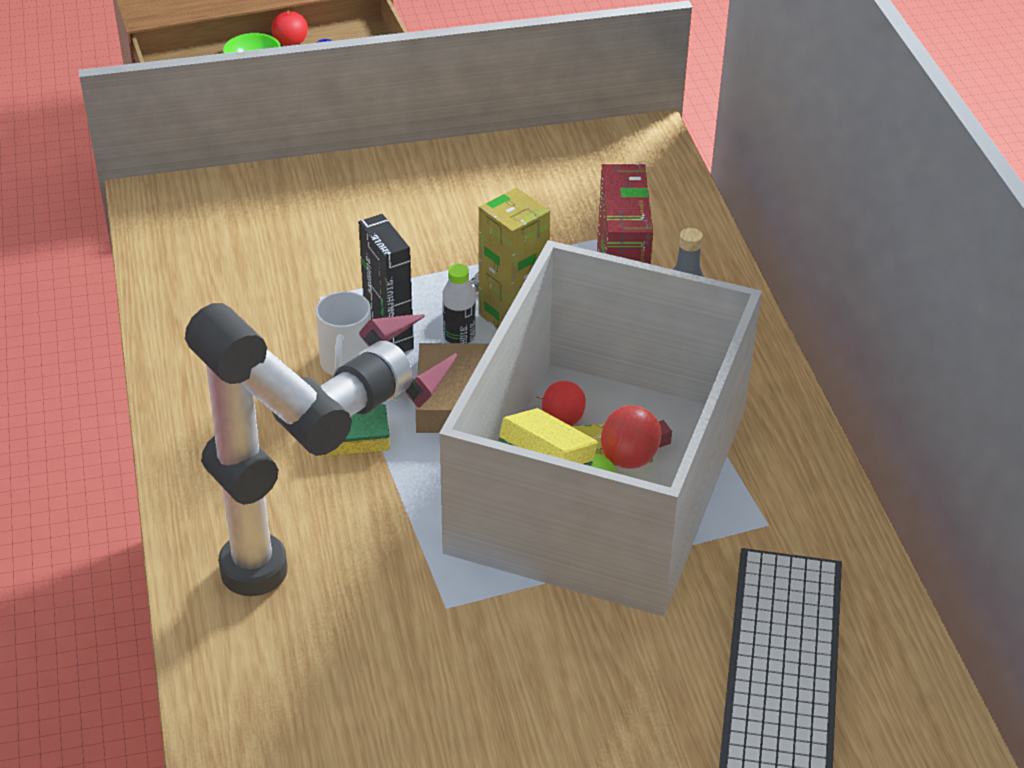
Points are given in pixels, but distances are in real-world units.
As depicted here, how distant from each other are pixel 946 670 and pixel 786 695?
0.211m

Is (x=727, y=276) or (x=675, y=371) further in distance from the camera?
(x=727, y=276)

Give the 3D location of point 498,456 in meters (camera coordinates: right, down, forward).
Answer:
(-0.016, 0.087, 2.131)

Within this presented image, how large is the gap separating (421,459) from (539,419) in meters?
0.248

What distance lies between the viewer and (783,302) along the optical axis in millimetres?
2886

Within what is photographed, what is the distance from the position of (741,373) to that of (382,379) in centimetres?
51.6

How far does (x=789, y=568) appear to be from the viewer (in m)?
2.261

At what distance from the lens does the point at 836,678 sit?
2.136 metres

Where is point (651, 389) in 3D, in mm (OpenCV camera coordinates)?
(199, 8, 2515)

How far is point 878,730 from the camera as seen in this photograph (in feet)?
6.876

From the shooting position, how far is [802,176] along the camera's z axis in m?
2.713

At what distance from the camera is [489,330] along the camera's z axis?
2611 mm

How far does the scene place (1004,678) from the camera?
225.7 centimetres

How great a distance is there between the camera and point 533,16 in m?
4.887

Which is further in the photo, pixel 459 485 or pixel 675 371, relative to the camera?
pixel 675 371

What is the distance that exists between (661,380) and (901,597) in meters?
0.469

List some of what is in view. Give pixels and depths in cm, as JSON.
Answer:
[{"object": "box", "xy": [386, 274], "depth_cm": 245.8}, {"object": "keyboard", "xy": [782, 663], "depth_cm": 214.6}]

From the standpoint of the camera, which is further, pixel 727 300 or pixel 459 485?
pixel 727 300
